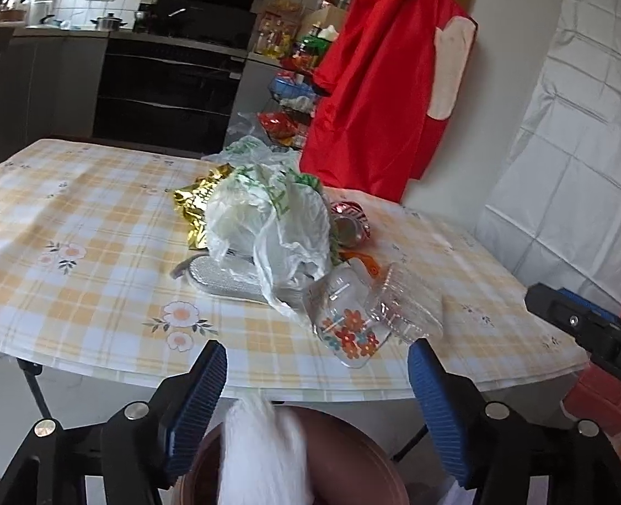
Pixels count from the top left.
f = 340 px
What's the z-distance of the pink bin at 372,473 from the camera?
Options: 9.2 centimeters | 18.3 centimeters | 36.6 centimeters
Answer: 36.6 centimeters
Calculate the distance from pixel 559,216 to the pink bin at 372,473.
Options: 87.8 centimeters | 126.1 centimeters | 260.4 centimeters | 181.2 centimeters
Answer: 87.8 centimeters
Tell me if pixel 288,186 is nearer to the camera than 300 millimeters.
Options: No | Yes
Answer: No
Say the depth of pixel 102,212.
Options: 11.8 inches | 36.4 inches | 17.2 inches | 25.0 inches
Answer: 17.2 inches
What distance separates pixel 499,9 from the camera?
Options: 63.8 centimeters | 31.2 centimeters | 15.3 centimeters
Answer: 63.8 centimeters
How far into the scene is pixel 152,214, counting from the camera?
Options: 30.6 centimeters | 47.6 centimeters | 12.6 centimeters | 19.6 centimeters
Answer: 47.6 centimeters
